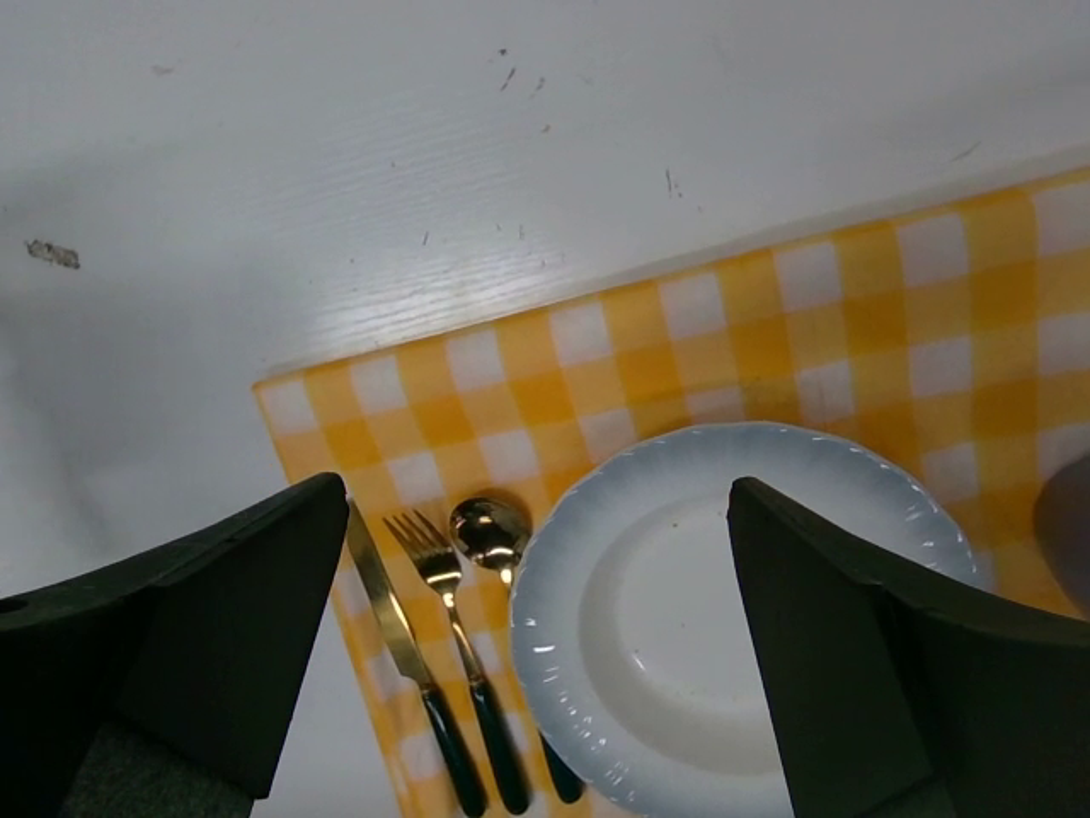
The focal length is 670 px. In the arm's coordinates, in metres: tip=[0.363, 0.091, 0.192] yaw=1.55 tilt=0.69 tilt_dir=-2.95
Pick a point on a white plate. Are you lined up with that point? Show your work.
White plate: at (631, 634)
Going straight down, the gripper lands at: (611, 378)
Gap right in the image ≈ 0.011 m
Gap up in the image ≈ -0.130 m
Image right, in the arm's axes = (cos(yaw), sin(yaw)) = (cos(1.55), sin(1.55)) = (0.021, 1.000)
Image up, in the arm's axes = (-sin(yaw), cos(yaw)) = (-1.000, 0.021)
Move = gap right × image right + gap up × image up = 0.011 × (0.021, 1.000) + (-0.130) × (-1.000, 0.021) = (0.130, 0.008) m
New position = tip + move = (0.363, 0.091) + (0.130, 0.008) = (0.493, 0.099) m
Length of the move = √(0.130² + 0.008²) = 0.130 m
Lined up (within 0.02 m)? 0.130 ≥ 0.02, so no
